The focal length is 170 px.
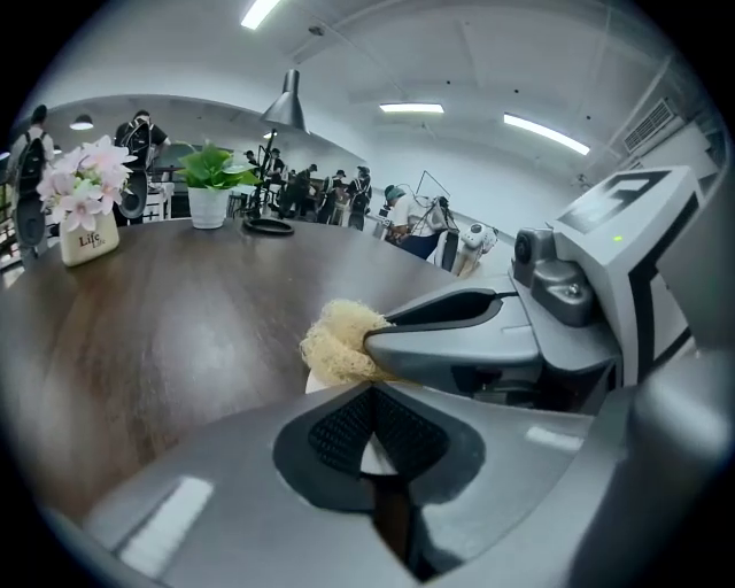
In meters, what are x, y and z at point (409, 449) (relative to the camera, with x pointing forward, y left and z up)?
(0.071, -0.020, -0.078)

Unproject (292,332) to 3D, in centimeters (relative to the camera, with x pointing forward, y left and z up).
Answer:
(15.1, 7.1, -3.3)

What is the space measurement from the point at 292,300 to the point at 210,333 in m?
0.094

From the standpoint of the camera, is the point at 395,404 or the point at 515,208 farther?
the point at 515,208

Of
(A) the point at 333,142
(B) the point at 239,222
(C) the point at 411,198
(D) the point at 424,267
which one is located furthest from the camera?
(A) the point at 333,142

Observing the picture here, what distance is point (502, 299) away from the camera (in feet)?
0.276

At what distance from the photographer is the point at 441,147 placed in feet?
9.145

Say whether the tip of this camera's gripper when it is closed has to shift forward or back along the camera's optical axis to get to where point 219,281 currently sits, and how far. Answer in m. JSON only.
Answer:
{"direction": "forward", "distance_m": 0.063}

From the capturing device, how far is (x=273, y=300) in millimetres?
182

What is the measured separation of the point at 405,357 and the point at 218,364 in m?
0.129

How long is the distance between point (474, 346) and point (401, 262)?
19.19 inches

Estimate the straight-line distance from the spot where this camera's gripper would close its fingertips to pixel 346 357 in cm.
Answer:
2.7

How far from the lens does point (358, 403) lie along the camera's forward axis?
0.289 ft

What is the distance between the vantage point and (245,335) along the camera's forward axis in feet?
0.418

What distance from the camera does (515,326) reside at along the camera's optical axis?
6.4 centimetres

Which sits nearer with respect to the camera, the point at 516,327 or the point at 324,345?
the point at 516,327

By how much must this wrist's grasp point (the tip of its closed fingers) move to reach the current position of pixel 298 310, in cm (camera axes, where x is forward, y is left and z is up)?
(7.1, 8.6, 3.9)

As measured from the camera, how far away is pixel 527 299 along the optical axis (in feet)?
0.238

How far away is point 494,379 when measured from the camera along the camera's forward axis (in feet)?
0.221

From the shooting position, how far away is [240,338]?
0.124 meters

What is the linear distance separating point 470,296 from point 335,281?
0.205m

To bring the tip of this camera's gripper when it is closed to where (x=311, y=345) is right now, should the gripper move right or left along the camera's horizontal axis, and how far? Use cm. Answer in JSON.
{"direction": "left", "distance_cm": 4.7}

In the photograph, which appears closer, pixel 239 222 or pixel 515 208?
pixel 239 222

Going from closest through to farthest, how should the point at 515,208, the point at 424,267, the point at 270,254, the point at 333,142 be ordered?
the point at 270,254 → the point at 424,267 → the point at 515,208 → the point at 333,142

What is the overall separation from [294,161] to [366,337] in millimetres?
4720

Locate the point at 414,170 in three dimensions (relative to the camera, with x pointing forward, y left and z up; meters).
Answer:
(3.270, -0.981, 2.800)

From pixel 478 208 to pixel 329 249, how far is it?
11.694 feet
